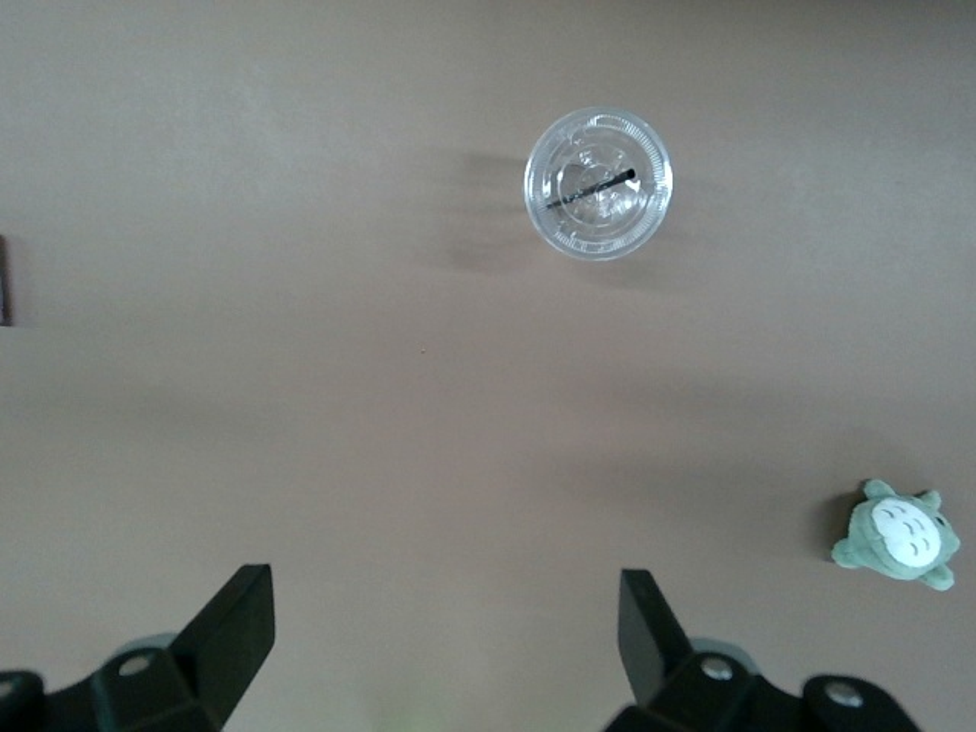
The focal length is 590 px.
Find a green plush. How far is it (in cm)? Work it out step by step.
Pixel: (900, 534)
Opposite edges: (890, 576), (909, 496)
Apparent size = √((909 − 890)² + (576 − 496)²) = 82 px
True size ≈ 7.8 cm
Depth = focal length × true size / apparent size = 590 × 7.8 / 82 = 56.1 cm
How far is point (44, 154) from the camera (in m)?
0.53
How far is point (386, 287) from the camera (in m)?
0.55
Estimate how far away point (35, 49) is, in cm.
51.0
